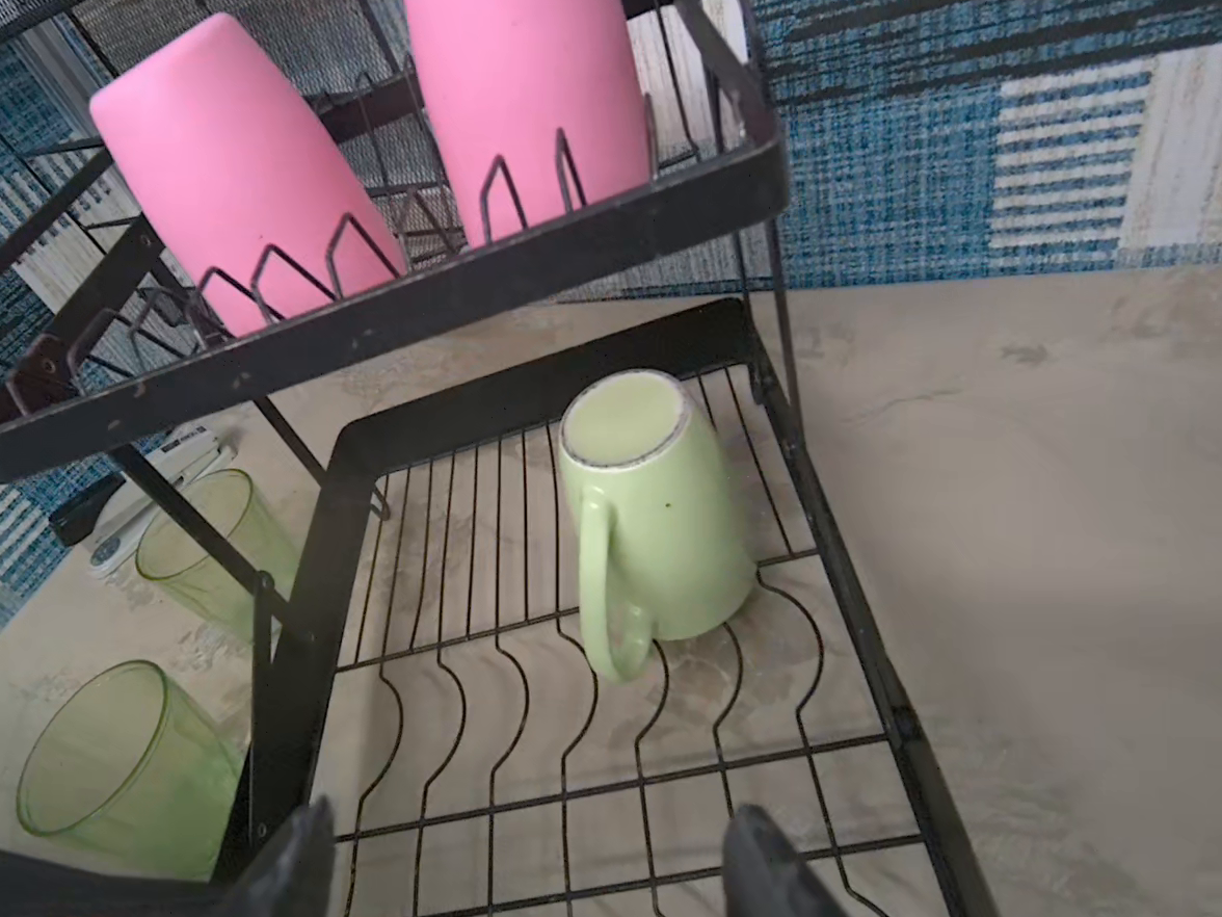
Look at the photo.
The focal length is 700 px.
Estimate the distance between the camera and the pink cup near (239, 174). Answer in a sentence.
It's roughly 9.5 inches from the lens.
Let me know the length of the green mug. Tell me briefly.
About 4.8 inches, I think.
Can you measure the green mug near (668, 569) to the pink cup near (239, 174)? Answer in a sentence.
That's roughly 8.8 inches.
